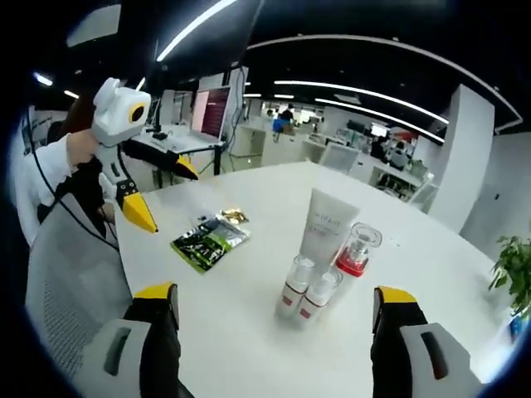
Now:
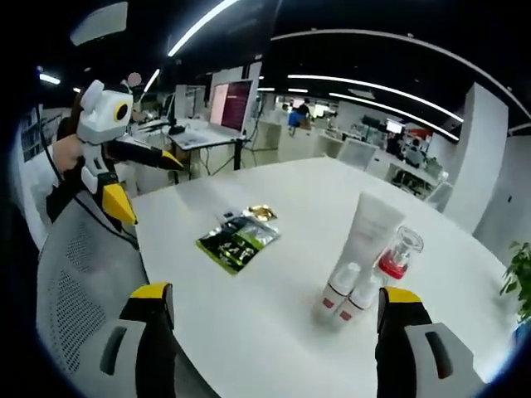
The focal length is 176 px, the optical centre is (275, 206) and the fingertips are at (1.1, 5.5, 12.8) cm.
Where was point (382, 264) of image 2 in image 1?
[339, 261]
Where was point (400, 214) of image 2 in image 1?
[354, 209]
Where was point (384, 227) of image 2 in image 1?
[336, 223]
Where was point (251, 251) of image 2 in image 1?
[220, 252]
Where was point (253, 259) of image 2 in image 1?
[221, 259]
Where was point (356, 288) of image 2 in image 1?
[310, 286]
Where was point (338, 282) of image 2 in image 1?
[293, 279]
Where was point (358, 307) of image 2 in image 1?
[314, 304]
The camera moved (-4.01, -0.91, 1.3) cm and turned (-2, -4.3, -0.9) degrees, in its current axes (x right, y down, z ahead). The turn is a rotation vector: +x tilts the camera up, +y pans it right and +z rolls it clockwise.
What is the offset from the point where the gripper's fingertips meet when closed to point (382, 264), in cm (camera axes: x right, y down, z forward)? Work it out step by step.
Match in image 1: (339, 261)
Lens distortion: too large to triangulate
Depth by eye ≈ 17.5 cm
Right of the camera ≈ 12.9 cm
Down from the camera ≈ 6.9 cm
From the fingertips = (right, down, depth) - fingertips = (12.9, 6.9, 17.5) - (1.1, 5.5, 12.8) = (11.8, 1.4, 4.7) cm
Between the fingers? no
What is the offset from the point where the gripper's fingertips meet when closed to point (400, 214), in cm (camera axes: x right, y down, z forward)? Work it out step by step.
Match in image 1: (354, 209)
Lens distortion: too large to triangulate
Depth by eye ≈ 15.8 cm
Right of the camera ≈ 13.7 cm
Down from the camera ≈ 0.8 cm
From the fingertips = (right, down, depth) - fingertips = (13.7, 0.8, 15.8) - (1.1, 5.5, 12.8) = (12.6, -4.7, 3.0) cm
Between the fingers? no
